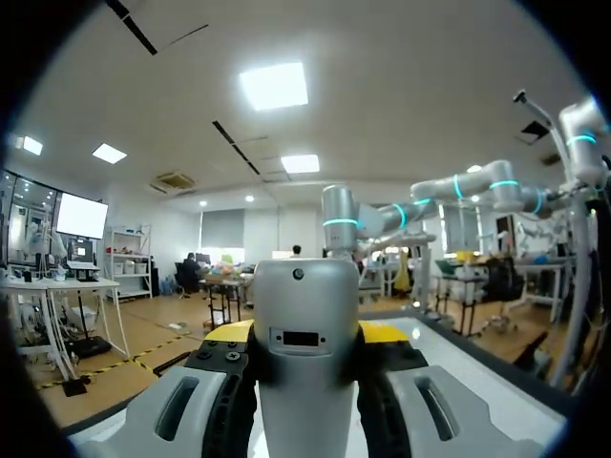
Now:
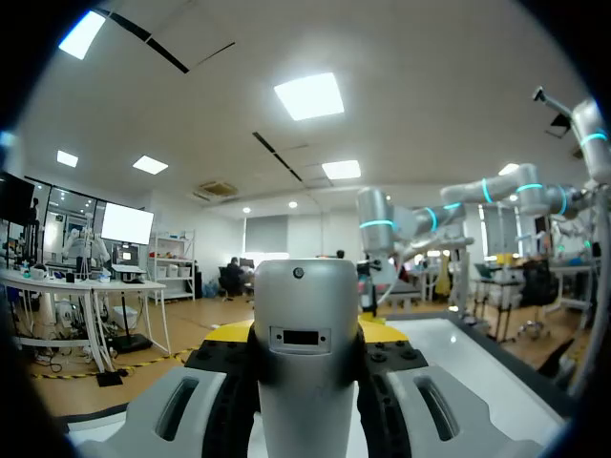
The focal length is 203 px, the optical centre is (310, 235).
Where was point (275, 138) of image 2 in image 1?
[235, 129]
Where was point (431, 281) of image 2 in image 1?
[389, 277]
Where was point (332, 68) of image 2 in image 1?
[302, 58]
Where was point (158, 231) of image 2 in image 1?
[113, 225]
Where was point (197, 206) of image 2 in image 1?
[153, 199]
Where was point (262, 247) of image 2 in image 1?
[217, 242]
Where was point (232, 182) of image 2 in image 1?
[190, 174]
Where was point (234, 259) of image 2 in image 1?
[190, 254]
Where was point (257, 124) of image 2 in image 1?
[218, 114]
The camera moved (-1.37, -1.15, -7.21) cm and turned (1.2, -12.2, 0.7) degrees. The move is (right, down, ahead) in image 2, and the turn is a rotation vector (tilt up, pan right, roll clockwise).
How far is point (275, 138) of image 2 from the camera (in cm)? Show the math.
Same point in image 1: (235, 129)
Lens distortion: too large to triangulate
Estimated depth ≈ 252.2 cm
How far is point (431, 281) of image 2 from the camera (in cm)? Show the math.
Same point in image 1: (389, 277)
Lens distortion: too large to triangulate
Estimated depth ≈ 408.9 cm
